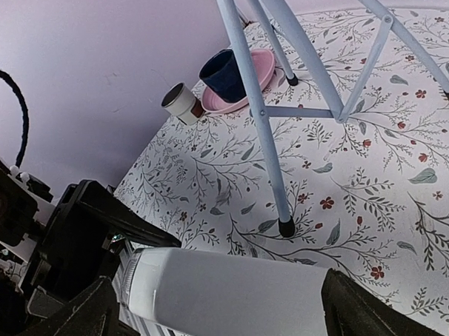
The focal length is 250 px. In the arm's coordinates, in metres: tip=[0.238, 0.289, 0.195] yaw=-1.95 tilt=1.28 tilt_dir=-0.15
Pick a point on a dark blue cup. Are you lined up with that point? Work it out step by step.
Dark blue cup: pixel (220, 75)
Going straight down, the gripper lands at: (337, 315)
Offset right in the image ≈ -0.065 m
Offset up in the image ≈ 0.414 m
Image right, in the arm's axes = (cos(yaw), sin(yaw)) = (cos(-1.95), sin(-1.95)) = (-0.370, -0.929)
Image up, in the arm's axes = (-sin(yaw), cos(yaw)) = (0.929, -0.370)
Move = offset right × image right + offset up × image up = -0.065 × (-0.370, -0.929) + 0.414 × (0.929, -0.370) = (0.409, -0.093) m
Target = tip + move = (0.238, 0.289) + (0.409, -0.093) = (0.647, 0.196) m
Length of the move = √(0.409² + (-0.093)²) = 0.419 m
Lined up (within 0.02 m)? 0.419 ≥ 0.02, so no
